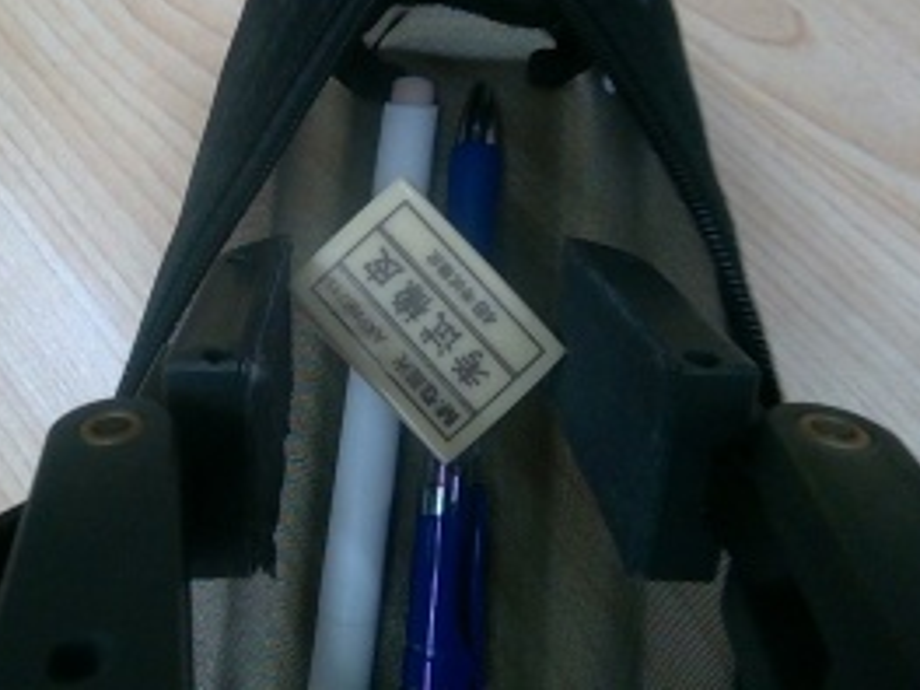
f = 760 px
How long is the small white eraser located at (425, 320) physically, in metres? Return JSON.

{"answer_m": 0.035}

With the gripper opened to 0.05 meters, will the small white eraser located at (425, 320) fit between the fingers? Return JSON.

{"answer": true}

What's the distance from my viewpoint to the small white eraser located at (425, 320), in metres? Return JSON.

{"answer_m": 0.109}

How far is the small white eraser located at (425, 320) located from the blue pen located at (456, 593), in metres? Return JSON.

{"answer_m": 0.077}

